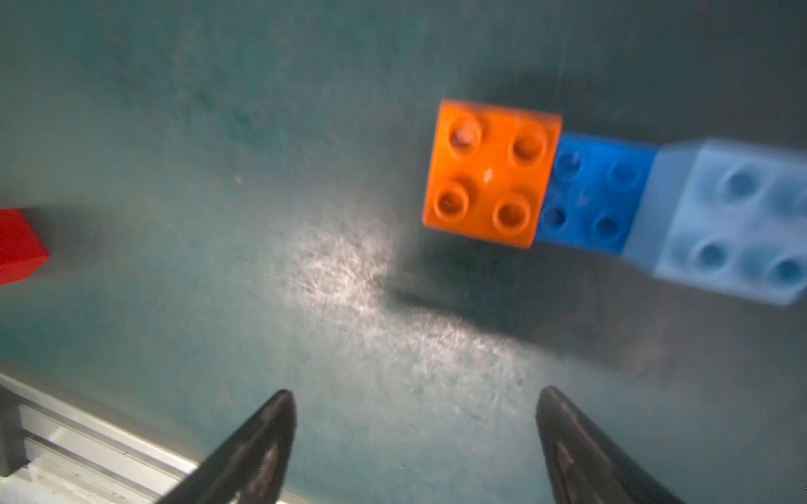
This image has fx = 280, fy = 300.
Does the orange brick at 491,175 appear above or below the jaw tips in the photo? above
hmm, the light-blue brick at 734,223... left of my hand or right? right
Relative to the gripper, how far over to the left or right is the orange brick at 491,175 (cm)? 2.3cm right
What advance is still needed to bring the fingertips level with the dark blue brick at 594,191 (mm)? 23mm
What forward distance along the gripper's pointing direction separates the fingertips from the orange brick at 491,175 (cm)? 1.5cm
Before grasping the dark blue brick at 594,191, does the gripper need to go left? nope
